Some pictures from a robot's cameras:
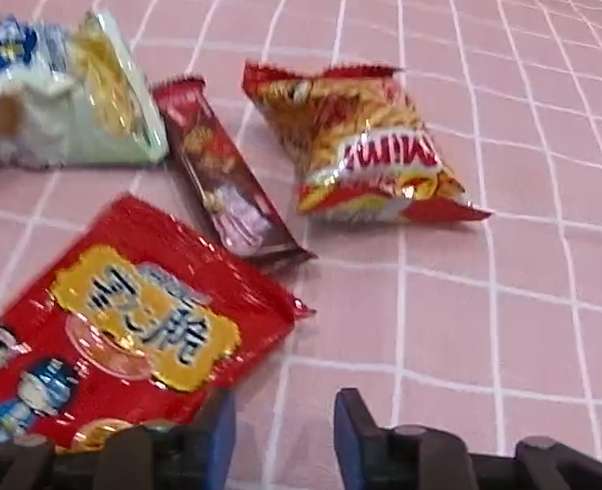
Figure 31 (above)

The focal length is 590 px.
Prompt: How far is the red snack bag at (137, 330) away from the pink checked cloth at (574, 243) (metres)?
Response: 0.189m

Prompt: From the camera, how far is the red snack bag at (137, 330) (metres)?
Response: That's 0.180m.

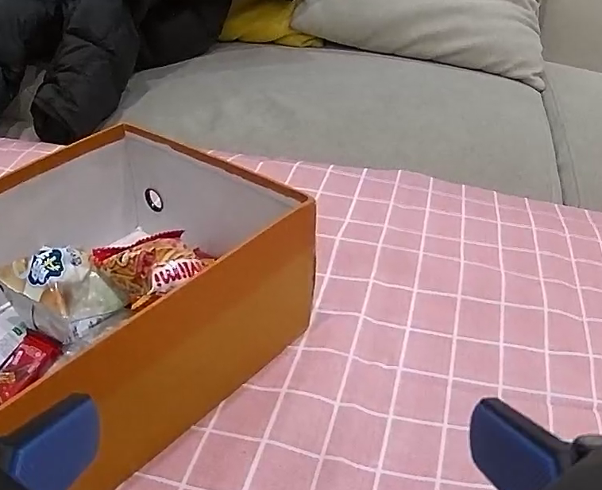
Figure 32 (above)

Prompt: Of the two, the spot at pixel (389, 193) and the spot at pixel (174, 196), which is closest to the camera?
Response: The spot at pixel (174, 196) is nearer the lens.

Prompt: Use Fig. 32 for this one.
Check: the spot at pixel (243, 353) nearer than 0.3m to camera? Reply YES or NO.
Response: NO

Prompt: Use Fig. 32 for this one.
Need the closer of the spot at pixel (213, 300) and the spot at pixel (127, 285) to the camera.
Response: The spot at pixel (213, 300) is nearer.

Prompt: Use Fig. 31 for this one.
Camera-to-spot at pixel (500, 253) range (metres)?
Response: Looks like 0.239m.

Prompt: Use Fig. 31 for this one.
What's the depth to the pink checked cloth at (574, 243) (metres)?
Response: Estimated at 0.248m.

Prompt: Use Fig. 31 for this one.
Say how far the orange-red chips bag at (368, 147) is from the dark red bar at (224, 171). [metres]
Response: 0.059m

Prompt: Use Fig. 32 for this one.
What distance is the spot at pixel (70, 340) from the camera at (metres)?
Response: It's about 0.395m away.

